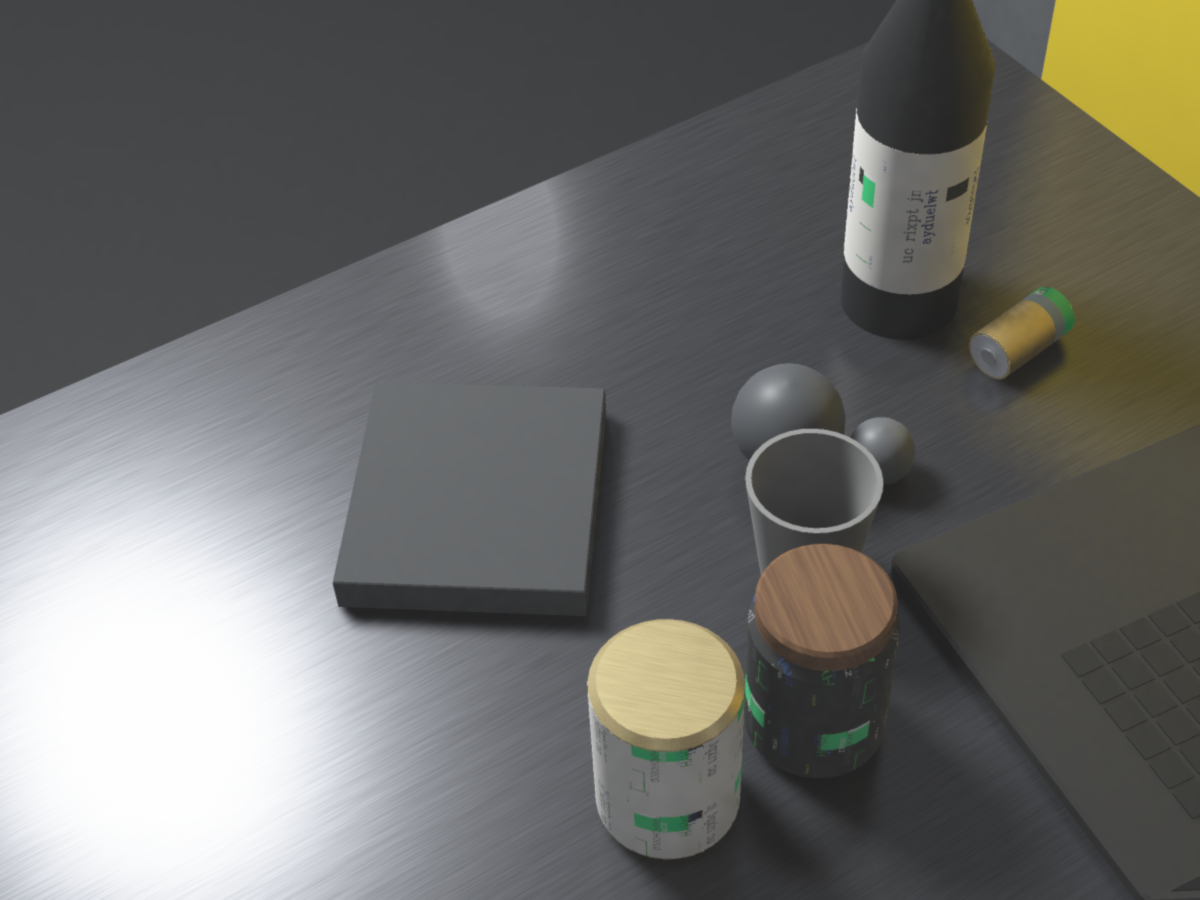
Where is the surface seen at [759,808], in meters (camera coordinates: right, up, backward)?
(0.082, -0.184, -0.906)

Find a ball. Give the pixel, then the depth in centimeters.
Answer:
(784, 406), 100.5 centimeters

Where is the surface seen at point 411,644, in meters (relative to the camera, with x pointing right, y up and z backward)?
(-0.105, -0.108, -0.982)

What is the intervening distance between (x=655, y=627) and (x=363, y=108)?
6.947 feet

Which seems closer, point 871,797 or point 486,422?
point 871,797

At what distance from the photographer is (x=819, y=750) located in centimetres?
88.9

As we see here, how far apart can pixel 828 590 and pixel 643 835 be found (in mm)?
152

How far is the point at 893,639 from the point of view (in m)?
0.858

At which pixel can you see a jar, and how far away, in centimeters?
[820,660], 83.6 centimeters

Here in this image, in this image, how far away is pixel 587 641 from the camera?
0.979 metres

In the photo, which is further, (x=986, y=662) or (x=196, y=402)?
(x=196, y=402)

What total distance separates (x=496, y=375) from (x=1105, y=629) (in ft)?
1.319

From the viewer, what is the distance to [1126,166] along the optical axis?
122.8cm

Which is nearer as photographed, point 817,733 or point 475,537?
point 817,733

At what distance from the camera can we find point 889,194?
3.416 ft

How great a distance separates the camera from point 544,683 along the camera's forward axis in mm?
961

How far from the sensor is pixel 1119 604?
0.967 metres

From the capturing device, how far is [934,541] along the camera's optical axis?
3.284ft

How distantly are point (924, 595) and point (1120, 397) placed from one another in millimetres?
210
